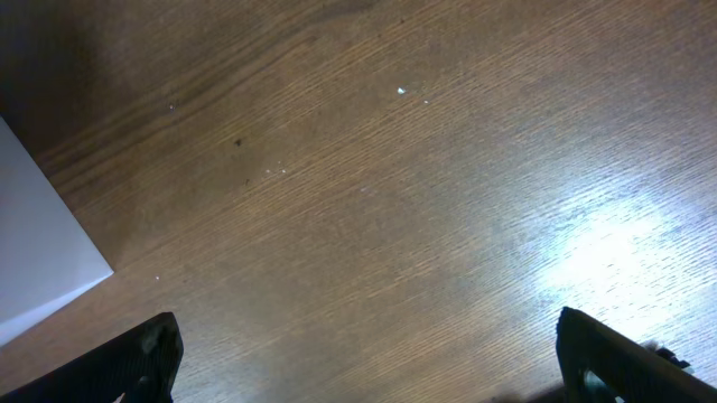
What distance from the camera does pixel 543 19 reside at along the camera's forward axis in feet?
0.790

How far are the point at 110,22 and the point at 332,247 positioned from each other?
22.7 cm

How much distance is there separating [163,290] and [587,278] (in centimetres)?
32.0

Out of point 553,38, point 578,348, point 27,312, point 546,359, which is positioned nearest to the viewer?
point 578,348

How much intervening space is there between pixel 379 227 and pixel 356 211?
2.0 centimetres

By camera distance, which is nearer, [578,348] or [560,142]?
[578,348]

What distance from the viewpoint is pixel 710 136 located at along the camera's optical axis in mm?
244

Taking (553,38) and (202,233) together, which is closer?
(553,38)

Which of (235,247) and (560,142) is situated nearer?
(560,142)

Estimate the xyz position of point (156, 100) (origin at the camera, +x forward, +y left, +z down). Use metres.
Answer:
(0.263, 0.145, -0.073)

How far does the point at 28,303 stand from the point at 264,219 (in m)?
0.147

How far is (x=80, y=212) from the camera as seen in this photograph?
278mm

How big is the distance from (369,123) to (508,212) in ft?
0.385

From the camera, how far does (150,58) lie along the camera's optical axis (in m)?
0.259

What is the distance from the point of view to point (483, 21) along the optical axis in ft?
0.798

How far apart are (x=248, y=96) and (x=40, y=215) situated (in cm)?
16.8

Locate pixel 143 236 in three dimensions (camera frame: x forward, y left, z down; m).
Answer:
(0.278, 0.162, 0.028)

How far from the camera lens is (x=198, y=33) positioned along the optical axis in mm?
255

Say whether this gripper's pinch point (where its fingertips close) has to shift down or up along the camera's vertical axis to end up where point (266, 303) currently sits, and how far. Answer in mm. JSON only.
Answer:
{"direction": "down", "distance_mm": 45}

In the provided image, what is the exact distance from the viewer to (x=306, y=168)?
263 millimetres

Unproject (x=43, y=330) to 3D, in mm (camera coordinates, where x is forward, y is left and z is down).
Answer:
(294, 255, 107)

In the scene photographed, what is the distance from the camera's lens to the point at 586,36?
0.789ft

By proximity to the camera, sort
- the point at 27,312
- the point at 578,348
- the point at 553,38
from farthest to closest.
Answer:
the point at 553,38
the point at 27,312
the point at 578,348

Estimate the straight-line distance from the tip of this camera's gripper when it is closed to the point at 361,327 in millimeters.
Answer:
193

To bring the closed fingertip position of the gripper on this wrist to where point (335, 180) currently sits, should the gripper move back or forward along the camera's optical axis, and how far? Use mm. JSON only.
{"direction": "forward", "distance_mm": 169}

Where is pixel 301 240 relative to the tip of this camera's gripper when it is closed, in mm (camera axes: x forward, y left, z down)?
(176, 39, -5)

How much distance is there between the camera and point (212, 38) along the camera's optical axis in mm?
255
